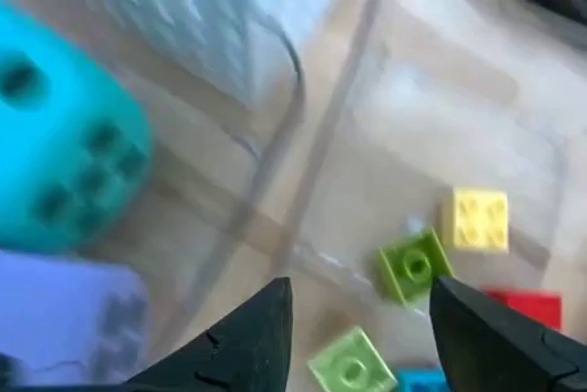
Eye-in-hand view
[INFO] true width of the small yellow square plastic block located at (477, 210) (m): 0.04
[INFO] the small yellow square plastic block located at (477, 210) camera range (m): 0.24
